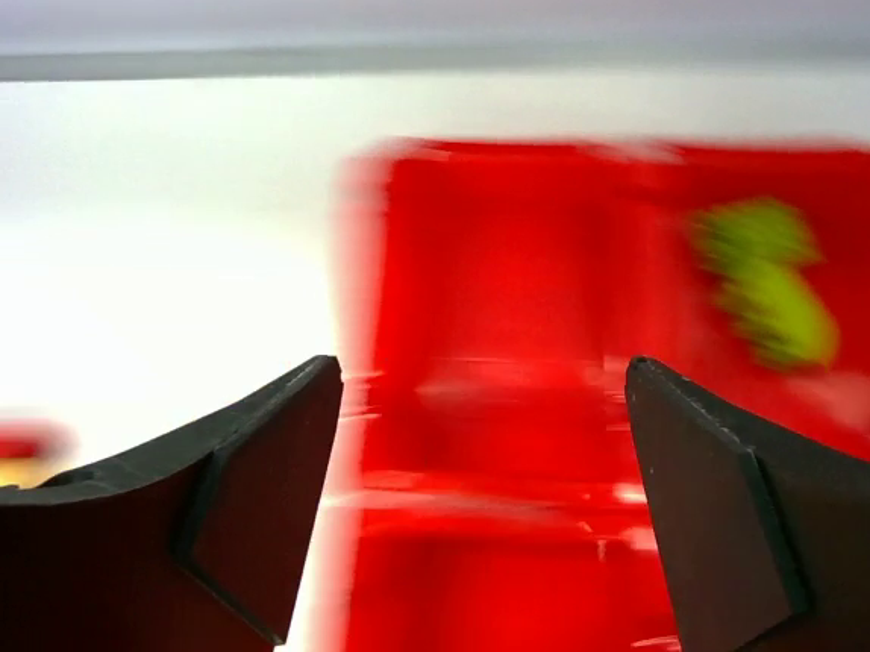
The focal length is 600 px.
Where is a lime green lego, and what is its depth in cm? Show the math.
Position in the image: (755, 243)
Edges: (738, 203), (804, 364)
Size in pixels = √((804 − 738)² + (364 − 203)²) = 174 px
Physical size ≈ 8.5 cm
Depth = focal length × physical size ÷ size in pixels = 600 × 8.5 ÷ 174 = 29.3 cm
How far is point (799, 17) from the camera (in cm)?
35.5
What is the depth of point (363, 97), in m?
0.363
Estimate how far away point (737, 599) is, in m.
0.083
